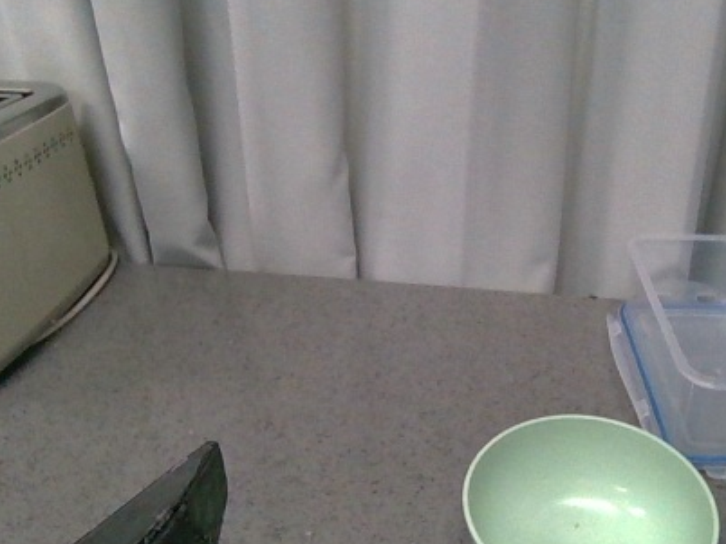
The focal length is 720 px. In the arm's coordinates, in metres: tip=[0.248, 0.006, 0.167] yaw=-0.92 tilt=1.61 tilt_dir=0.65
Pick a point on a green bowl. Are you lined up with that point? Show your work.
Green bowl: pixel (591, 523)
Going straight down, the gripper lands: below the image
Offset right in the image ≈ 0.072 m
Offset up in the image ≈ 0.242 m
Image right, in the arm's axes = (cos(yaw), sin(yaw)) = (cos(-0.92), sin(-0.92)) = (0.606, -0.796)
Image up, in the arm's axes = (-sin(yaw), cos(yaw)) = (0.796, 0.606)
Move = offset right × image right + offset up × image up = 0.072 × (0.606, -0.796) + 0.242 × (0.796, 0.606) = (0.236, 0.089) m
Goal = tip + move = (0.248, 0.006) + (0.236, 0.089) = (0.484, 0.095) m
Length of the move = √(0.236² + 0.089²) = 0.252 m
Lined up (within 0.02 m)? 0.252 ≥ 0.02, so no
